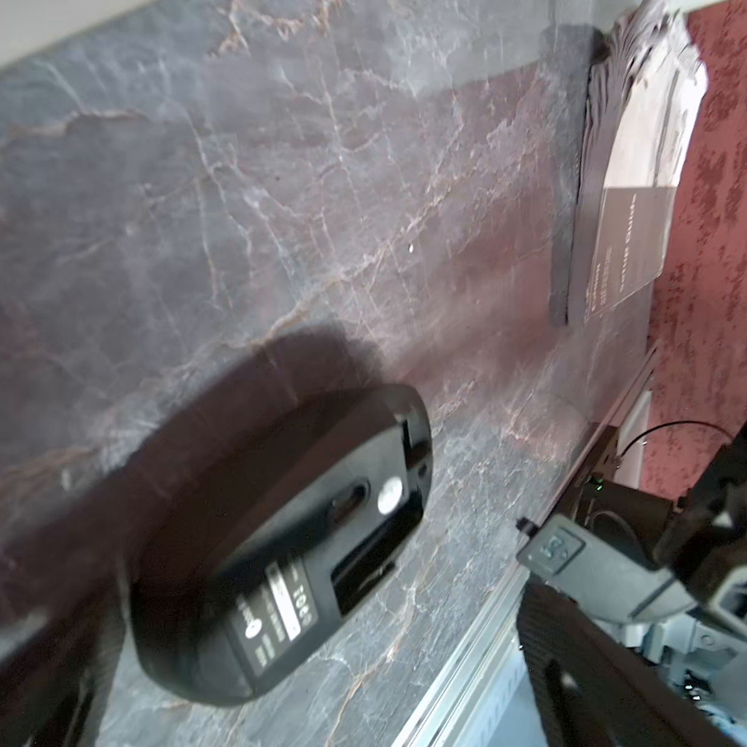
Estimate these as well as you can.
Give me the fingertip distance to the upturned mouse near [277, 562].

I'd put it at 1.4 cm.

